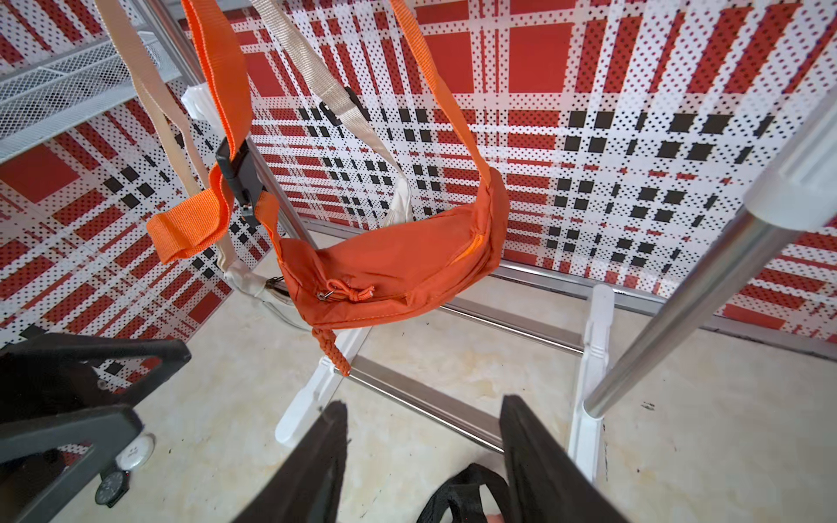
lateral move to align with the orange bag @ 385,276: left 0.044 metres
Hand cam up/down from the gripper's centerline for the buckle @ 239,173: up
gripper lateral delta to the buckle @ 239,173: left 0.137 metres
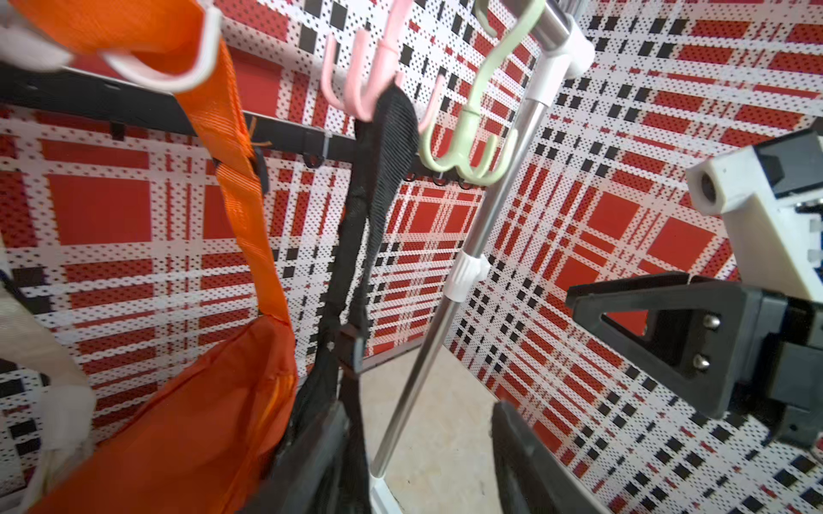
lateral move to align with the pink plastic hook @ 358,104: left 0.029 metres
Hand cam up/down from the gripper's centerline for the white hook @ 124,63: up
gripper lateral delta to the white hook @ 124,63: left 0.108 metres
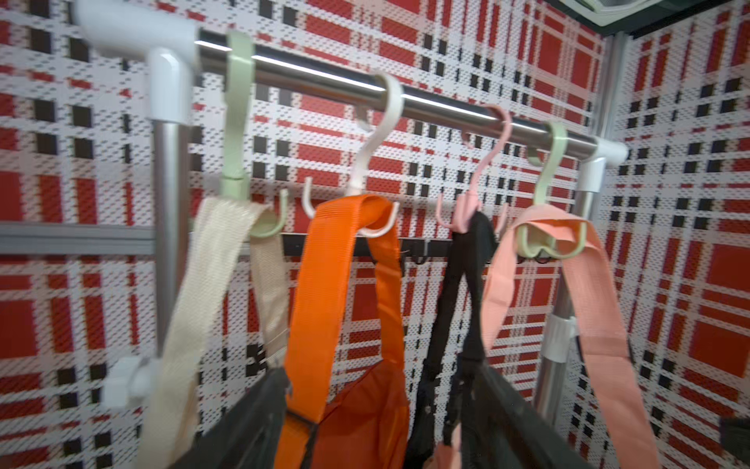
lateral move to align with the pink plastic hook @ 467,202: right 0.083 metres
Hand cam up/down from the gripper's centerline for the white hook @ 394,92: up
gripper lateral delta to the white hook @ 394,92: right 0.011 metres
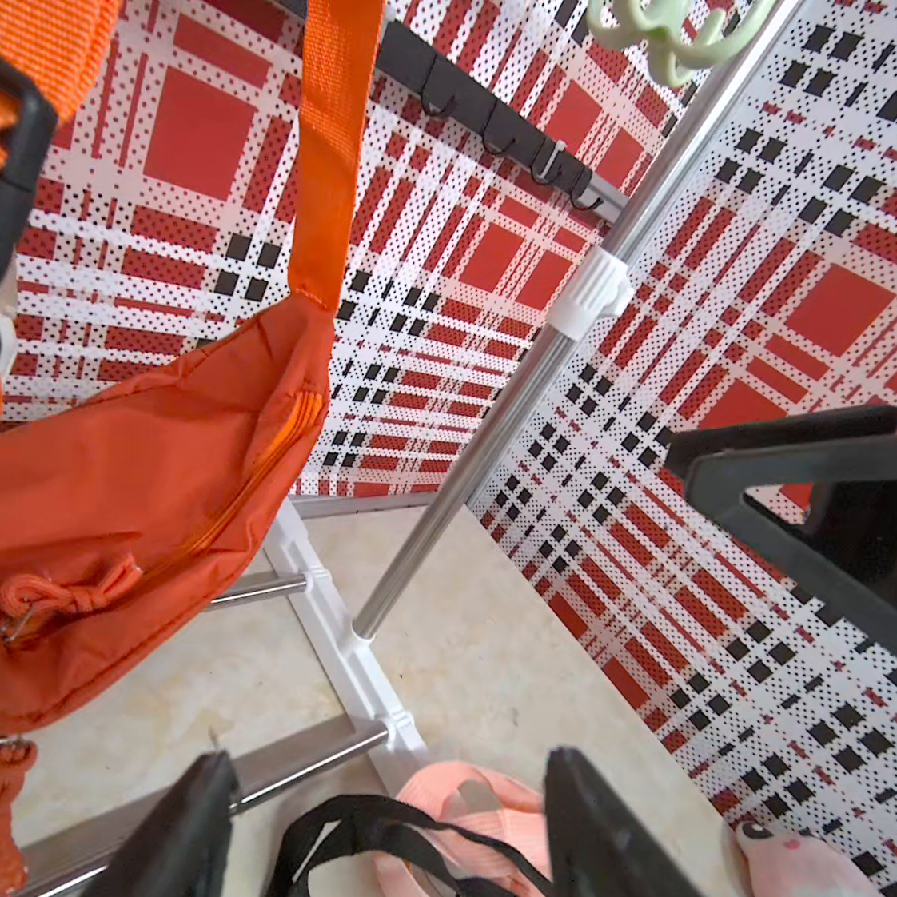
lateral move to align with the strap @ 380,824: left 0.003 metres
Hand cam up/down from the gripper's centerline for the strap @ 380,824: down
